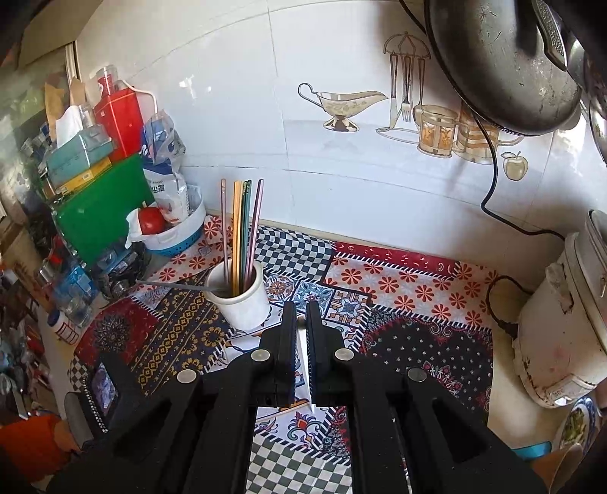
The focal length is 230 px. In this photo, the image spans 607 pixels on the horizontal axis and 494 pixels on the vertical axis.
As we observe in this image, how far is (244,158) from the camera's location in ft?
1.42

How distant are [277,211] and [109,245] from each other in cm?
44.7

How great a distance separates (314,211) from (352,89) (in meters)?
0.24

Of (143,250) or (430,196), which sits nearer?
(430,196)

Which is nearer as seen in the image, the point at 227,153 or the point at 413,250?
the point at 413,250

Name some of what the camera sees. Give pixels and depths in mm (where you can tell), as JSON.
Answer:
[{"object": "white chopstick", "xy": [305, 365]}, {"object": "white rice cooker", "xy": [562, 323]}, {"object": "blue-and-white basket", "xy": [178, 238], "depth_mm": 462}, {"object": "green board", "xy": [99, 205], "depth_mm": 410}, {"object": "black cord", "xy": [494, 182]}, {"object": "red tin", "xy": [121, 118], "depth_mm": 398}]

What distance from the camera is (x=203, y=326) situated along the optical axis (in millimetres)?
385

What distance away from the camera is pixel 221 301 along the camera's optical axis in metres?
0.31

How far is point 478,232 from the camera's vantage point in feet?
1.03

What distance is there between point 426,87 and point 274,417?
1.619ft

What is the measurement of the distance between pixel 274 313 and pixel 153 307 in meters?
0.27

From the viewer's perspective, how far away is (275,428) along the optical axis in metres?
0.25

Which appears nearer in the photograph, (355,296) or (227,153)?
(355,296)

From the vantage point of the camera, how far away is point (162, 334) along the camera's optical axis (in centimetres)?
37.3

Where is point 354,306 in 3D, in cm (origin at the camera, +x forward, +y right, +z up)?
(38.9, 10.1, -9.5)

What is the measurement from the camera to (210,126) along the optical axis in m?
0.41

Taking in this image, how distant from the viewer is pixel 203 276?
1.557ft

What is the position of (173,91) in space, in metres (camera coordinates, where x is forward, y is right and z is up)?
(0.371, -0.268, 0.346)
